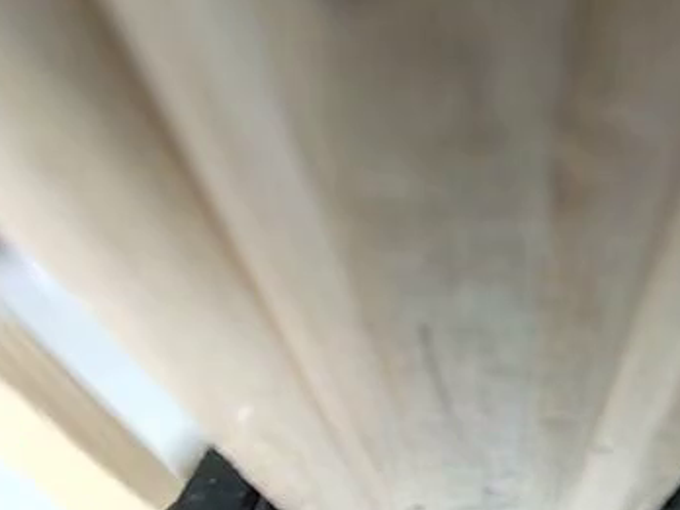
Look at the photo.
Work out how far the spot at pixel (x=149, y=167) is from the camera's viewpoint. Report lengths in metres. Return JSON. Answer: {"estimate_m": 0.042}
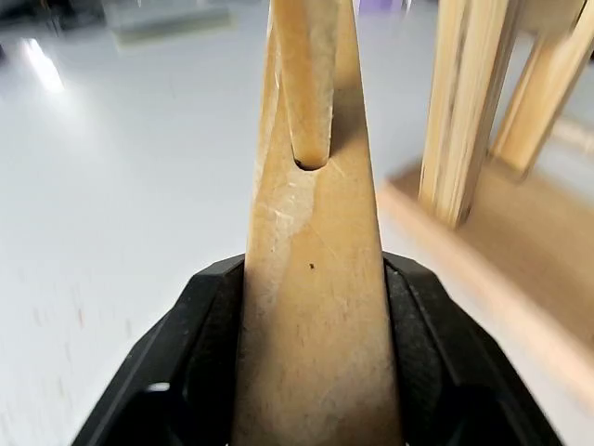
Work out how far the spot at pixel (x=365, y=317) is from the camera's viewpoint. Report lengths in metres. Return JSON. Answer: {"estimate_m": 0.072}
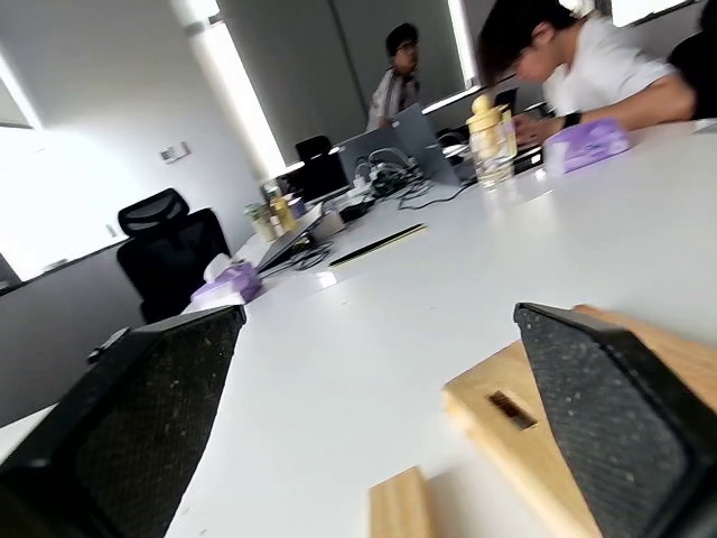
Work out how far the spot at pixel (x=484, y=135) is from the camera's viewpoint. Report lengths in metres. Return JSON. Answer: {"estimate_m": 0.742}
